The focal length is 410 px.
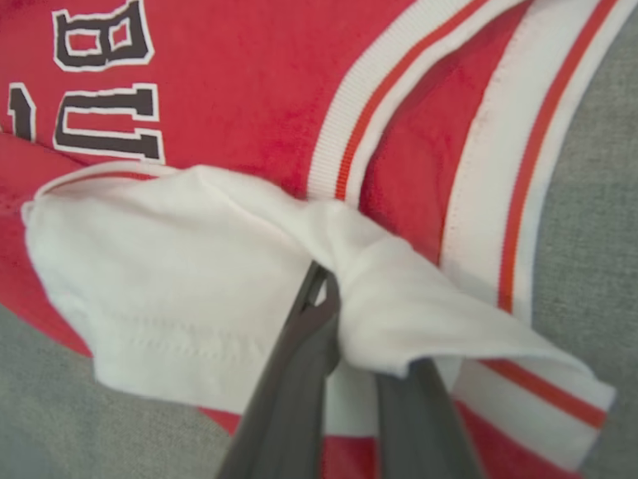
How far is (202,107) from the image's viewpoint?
0.131 m

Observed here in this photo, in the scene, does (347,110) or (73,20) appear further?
(73,20)

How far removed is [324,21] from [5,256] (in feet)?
0.512

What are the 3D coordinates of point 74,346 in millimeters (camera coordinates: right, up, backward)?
(-96, -42, -162)

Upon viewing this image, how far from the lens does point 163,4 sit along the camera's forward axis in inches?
5.33

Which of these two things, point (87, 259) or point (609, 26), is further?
point (87, 259)

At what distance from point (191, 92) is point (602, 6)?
0.119 metres

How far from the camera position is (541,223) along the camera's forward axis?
0.099 m

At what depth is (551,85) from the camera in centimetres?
9.6

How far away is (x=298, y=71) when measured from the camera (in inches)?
4.59

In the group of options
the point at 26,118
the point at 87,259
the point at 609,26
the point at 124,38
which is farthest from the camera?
the point at 26,118

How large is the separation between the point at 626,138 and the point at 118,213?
136mm

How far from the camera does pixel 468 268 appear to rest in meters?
0.104

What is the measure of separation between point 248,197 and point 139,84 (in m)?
0.068

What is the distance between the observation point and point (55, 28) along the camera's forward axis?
164mm

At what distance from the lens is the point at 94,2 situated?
15.3 centimetres

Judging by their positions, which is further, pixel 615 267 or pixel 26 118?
pixel 26 118

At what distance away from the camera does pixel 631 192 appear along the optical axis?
0.302 ft

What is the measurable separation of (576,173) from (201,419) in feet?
0.452

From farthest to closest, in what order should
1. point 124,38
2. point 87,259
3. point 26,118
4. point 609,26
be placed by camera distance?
point 26,118 > point 124,38 > point 87,259 > point 609,26

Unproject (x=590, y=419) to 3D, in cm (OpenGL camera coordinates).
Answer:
(6.6, -4.4, -9.7)

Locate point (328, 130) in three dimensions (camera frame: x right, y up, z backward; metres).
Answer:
(0.002, 0.030, -0.110)

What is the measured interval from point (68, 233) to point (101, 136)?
47 mm
